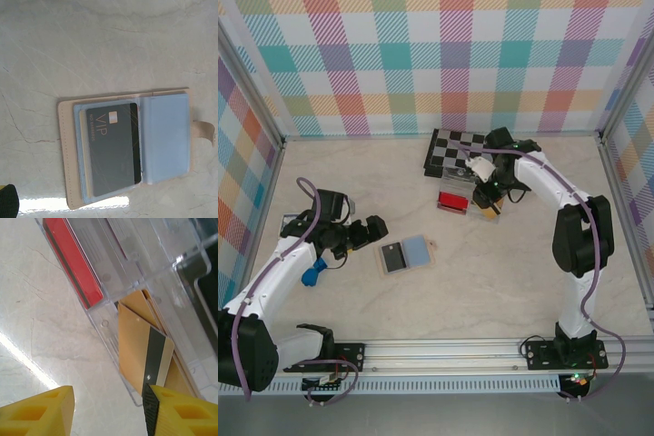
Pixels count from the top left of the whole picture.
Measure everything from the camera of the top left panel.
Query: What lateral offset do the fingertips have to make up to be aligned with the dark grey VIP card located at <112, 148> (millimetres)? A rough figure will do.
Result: 8 mm left
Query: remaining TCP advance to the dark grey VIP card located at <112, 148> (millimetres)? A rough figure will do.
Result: approx. 105 mm
